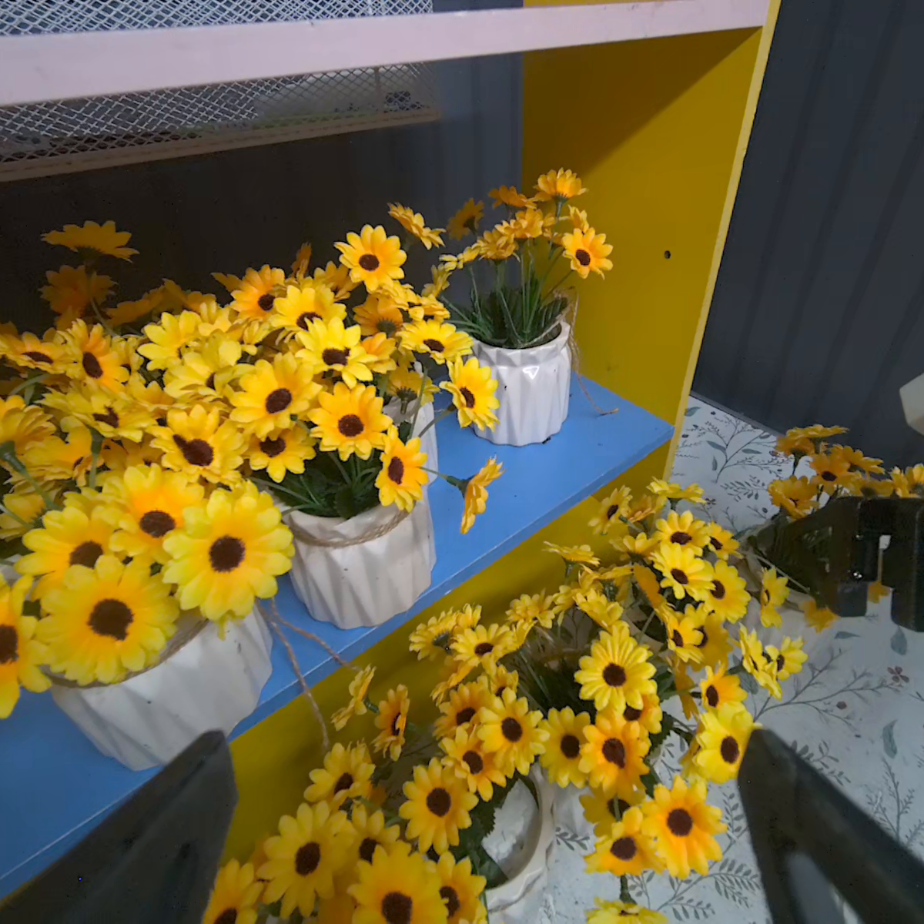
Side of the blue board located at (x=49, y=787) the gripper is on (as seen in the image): right
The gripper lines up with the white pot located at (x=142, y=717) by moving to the left.
